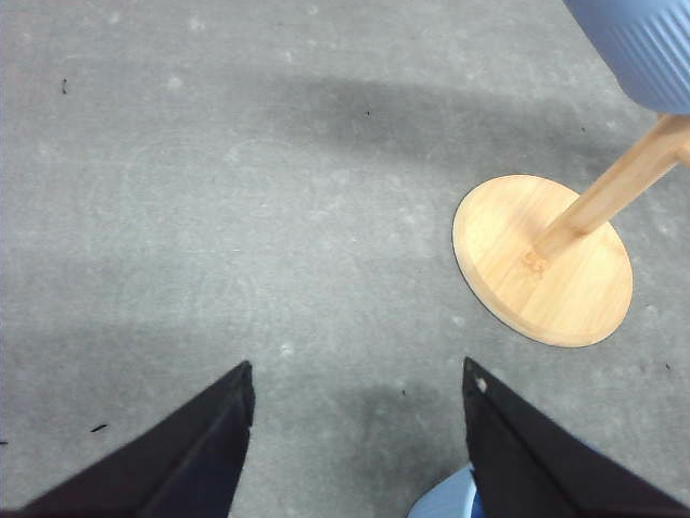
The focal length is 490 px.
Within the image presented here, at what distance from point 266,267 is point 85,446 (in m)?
0.145

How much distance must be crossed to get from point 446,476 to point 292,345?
123 millimetres

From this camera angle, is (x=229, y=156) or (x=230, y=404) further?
(x=229, y=156)

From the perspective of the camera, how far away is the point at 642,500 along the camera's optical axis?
71 mm

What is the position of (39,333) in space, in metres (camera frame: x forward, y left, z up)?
(0.288, 0.174, -0.043)

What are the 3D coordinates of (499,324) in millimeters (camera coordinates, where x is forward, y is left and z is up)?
(360, -114, -48)

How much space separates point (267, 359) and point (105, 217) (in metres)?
0.143

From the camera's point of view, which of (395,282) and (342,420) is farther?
(395,282)

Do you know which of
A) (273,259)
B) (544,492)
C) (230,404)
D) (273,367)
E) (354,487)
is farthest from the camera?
(273,259)

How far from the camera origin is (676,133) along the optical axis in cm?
26.9

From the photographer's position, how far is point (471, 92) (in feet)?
1.581

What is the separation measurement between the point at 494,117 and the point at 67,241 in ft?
1.229

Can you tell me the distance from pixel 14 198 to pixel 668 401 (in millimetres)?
476

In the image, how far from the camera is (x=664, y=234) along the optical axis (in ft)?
1.469

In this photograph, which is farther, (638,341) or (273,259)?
(638,341)

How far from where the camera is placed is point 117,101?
0.379 m

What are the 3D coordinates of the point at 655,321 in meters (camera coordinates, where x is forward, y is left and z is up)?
(0.395, -0.252, -0.051)

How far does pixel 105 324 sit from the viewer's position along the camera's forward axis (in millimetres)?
298

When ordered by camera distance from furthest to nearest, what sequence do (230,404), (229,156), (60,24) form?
(60,24) → (229,156) → (230,404)

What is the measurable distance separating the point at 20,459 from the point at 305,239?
207 mm

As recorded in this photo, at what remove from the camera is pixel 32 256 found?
1.010 feet

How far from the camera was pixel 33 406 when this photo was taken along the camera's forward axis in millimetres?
269

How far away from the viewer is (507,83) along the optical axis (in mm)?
503
